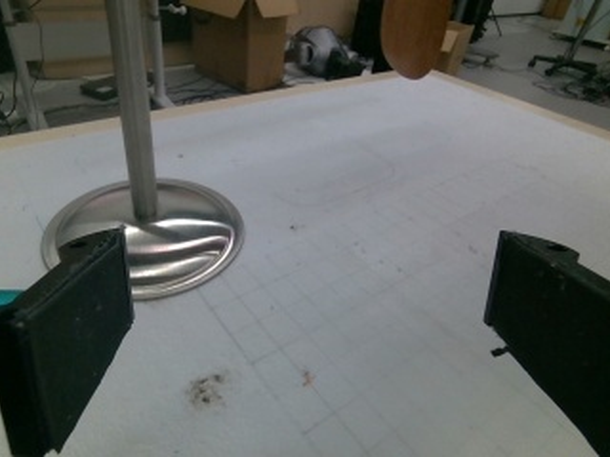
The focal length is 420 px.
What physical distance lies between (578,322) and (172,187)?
1.098 ft

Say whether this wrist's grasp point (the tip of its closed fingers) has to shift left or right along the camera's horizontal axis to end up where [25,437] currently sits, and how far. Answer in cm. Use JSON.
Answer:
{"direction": "left", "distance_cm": 4.0}

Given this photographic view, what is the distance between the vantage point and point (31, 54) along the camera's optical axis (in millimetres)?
1585

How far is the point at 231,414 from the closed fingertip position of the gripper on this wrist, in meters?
0.136

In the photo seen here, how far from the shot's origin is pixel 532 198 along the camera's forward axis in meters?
0.432

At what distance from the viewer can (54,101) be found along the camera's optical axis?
193.4cm

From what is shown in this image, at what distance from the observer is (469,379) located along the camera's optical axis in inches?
9.79

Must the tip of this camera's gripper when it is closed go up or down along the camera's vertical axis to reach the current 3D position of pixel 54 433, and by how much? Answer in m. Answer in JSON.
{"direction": "down", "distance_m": 0.023}

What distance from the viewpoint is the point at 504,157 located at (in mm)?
505

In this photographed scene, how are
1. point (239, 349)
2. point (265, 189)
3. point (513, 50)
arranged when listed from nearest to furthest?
point (239, 349) → point (265, 189) → point (513, 50)

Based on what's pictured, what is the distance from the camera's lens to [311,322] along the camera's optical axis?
0.871ft

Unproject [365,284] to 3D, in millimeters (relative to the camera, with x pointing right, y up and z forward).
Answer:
(42, -40, 301)

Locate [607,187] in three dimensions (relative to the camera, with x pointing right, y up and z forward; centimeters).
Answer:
(32.4, 4.4, 47.4)

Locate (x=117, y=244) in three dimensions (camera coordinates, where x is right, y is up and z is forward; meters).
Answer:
(-0.038, -0.003, 0.081)

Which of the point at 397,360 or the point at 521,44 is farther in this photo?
the point at 521,44

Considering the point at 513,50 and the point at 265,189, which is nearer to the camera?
the point at 265,189

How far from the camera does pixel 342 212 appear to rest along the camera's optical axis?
0.371 meters

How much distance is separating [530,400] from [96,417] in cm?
23.5

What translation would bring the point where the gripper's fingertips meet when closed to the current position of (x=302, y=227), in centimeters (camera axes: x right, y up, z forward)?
(-0.2, 0.8, 23.1)

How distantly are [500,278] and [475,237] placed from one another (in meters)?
0.295

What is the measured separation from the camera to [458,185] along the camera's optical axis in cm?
43.5

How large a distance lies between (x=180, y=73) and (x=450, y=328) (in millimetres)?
2504

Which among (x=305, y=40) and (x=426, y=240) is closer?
(x=426, y=240)

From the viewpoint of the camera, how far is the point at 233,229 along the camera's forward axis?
32.7cm

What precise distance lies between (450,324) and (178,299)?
180 millimetres

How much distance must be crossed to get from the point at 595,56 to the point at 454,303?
4333mm

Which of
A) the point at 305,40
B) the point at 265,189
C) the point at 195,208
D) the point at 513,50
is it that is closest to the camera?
the point at 195,208
